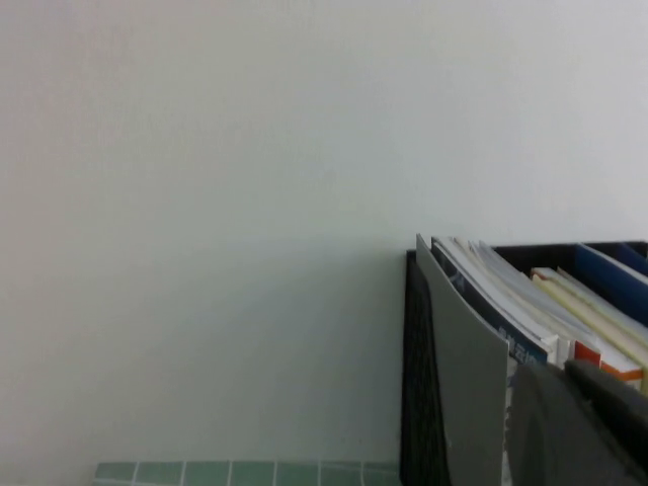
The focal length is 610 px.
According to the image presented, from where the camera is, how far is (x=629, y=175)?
24.57 inches

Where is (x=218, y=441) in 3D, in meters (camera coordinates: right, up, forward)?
(-0.117, -0.210, 0.674)

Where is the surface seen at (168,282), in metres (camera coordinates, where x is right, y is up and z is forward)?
(-0.157, -0.034, 0.617)

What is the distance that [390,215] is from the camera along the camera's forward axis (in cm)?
61.6

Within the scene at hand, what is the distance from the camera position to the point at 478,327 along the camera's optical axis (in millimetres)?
433

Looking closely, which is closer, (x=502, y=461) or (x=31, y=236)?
(x=502, y=461)

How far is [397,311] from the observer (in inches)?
25.40

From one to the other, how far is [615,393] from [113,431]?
646 millimetres

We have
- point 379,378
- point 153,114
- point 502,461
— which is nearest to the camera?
point 502,461

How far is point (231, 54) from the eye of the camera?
0.56m

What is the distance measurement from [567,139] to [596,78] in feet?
0.20

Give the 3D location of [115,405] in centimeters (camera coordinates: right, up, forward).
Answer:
(-22.0, -16.4, 65.1)

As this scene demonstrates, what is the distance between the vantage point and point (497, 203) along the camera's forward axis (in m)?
0.62

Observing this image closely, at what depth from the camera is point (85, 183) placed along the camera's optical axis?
584 mm

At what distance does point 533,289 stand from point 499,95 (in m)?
0.21

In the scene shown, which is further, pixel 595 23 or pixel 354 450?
pixel 354 450

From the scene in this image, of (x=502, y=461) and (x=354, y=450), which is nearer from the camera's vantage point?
(x=502, y=461)

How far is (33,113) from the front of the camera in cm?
56.3

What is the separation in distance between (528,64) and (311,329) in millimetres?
336

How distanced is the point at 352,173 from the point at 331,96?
0.08 meters

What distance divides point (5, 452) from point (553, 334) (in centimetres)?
57.5

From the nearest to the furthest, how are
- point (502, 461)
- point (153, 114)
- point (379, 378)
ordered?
point (502, 461) < point (153, 114) < point (379, 378)

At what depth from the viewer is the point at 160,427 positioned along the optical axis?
66.3 cm
